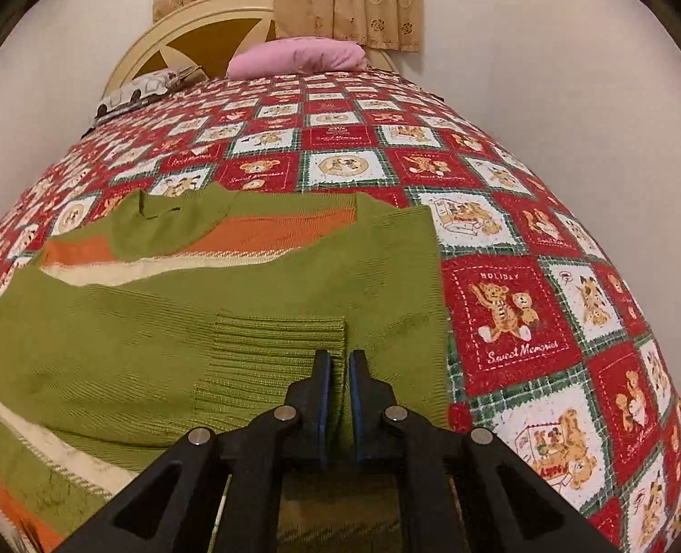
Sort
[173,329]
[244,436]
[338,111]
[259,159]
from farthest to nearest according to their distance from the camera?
[338,111], [259,159], [173,329], [244,436]

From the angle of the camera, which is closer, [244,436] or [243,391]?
[244,436]

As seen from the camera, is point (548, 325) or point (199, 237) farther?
point (199, 237)

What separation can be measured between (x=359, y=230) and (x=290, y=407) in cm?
11.9

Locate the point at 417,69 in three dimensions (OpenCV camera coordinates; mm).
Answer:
(462, -1241, 1280)

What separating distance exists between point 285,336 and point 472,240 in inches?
6.07

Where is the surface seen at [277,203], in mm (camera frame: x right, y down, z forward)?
(-51, -60, 219)

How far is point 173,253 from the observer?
0.180m

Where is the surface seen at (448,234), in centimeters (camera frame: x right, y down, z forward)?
(8.1, -3.2, 19.7)

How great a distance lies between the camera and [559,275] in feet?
0.578

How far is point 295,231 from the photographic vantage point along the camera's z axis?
0.189 m

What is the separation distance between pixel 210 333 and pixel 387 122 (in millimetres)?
392

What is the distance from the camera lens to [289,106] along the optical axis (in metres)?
0.477

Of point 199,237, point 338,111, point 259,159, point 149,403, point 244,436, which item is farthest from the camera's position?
point 338,111

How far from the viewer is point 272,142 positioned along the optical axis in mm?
323

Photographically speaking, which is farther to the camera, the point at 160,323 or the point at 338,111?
the point at 338,111

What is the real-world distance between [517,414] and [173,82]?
158.7cm

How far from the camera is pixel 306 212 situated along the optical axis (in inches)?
8.07

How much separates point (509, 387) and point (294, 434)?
0.366 feet

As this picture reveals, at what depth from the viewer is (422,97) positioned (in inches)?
24.76

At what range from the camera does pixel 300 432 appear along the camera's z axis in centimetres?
7.1

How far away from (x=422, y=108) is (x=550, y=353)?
542 mm

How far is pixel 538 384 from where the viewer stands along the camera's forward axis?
11.6cm
